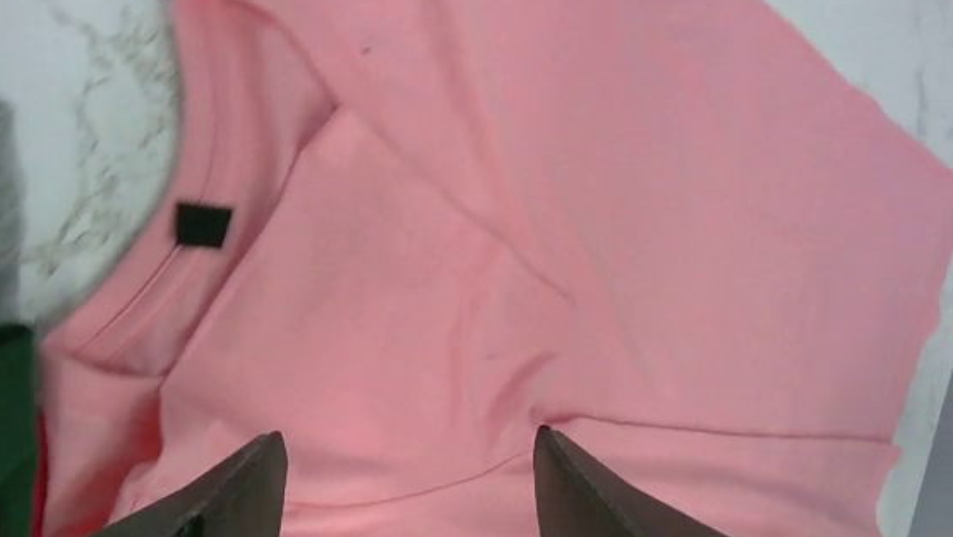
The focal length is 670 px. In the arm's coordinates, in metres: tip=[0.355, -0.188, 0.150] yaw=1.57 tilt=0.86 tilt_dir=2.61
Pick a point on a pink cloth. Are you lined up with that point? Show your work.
Pink cloth: pixel (559, 187)
Spot straight below the gripper: (232, 359)
Offset right in the image ≈ 0.166 m
Offset up in the image ≈ 0.073 m
Image right, in the arm's axes = (cos(yaw), sin(yaw)) = (cos(1.57), sin(1.57)) = (0.001, 1.000)
Image up, in the arm's axes = (-sin(yaw), cos(yaw)) = (-1.000, 0.001)
Move = offset right × image right + offset up × image up = 0.166 × (0.001, 1.000) + 0.073 × (-1.000, 0.001) = (-0.073, 0.166) m
Goal = tip + move = (0.355, -0.188) + (-0.073, 0.166) = (0.282, -0.022) m
Distance to move = √((-0.073)² + 0.166²) = 0.181 m
Lined up (within 0.02 m)? 0.181 ≥ 0.02, so no
